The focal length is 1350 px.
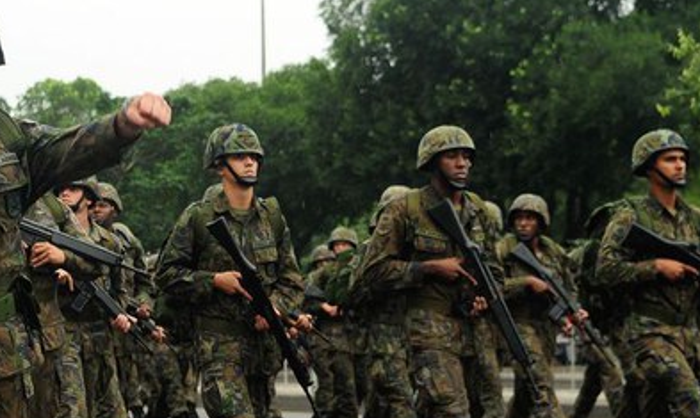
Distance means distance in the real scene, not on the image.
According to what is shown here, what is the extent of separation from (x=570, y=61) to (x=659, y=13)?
4.05 meters

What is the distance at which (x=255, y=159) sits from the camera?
7.79m

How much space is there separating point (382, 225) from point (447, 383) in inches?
40.3

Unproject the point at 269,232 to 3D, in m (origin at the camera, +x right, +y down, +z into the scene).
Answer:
(-0.47, 0.13, 7.83)

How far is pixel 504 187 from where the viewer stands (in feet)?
106

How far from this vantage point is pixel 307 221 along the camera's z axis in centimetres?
4134

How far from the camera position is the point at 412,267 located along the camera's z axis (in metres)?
7.55

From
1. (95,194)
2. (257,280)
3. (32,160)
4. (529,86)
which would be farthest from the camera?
(529,86)

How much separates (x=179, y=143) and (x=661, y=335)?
34533mm

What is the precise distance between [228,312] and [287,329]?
1.41 feet

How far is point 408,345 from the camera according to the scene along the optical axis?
7610 mm

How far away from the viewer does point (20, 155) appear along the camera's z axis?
15.3ft

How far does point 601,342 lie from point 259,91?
1457 inches

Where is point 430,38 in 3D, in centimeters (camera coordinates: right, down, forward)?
(198, -426, 3398)

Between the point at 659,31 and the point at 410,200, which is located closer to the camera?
the point at 410,200

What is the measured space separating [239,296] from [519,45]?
26225 mm

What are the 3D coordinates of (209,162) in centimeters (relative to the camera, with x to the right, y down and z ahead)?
(-83, -27, 790)

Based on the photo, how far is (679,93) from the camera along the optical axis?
22.8m

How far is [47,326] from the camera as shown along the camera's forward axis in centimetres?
752

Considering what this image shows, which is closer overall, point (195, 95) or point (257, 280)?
point (257, 280)

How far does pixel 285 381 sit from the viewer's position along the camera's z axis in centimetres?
2376

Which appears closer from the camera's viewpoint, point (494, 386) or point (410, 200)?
point (410, 200)

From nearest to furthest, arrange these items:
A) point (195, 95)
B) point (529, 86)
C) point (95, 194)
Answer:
point (95, 194) < point (529, 86) < point (195, 95)
